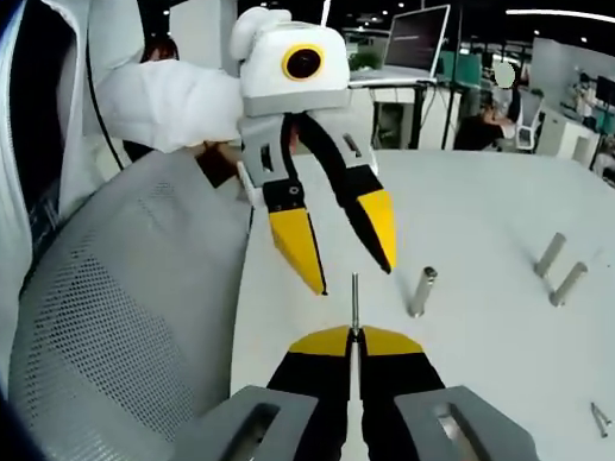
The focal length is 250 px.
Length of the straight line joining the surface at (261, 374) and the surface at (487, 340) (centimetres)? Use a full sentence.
The surface at (261, 374) and the surface at (487, 340) sit about 21.9 centimeters from each other.
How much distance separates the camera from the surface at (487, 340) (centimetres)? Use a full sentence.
The image puts the surface at (487, 340) at a depth of 18.9 centimeters.
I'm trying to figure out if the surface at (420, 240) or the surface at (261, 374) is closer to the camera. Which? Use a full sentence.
Of the surface at (261, 374) and the surface at (420, 240), the one nearer the lens is the surface at (261, 374).
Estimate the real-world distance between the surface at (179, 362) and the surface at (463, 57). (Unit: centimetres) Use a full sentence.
The estimated distance from the surface at (463, 57) to the surface at (179, 362) is 209.1 centimeters.
